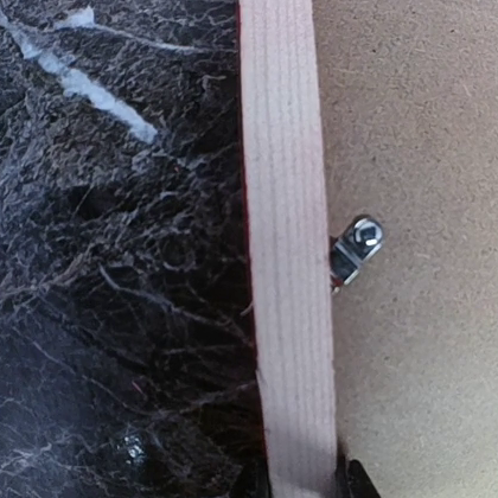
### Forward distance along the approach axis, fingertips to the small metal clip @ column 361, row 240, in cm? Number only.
2.3

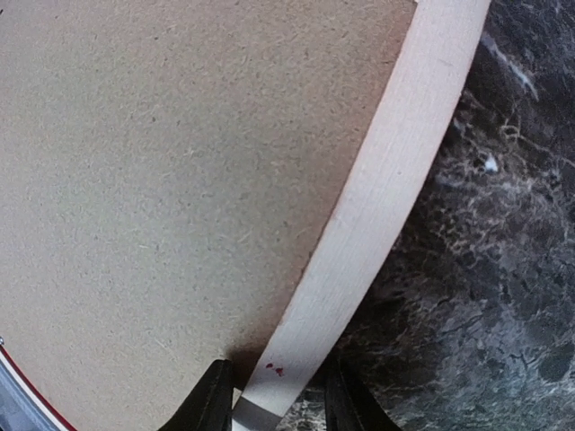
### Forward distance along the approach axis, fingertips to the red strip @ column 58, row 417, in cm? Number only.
1.2

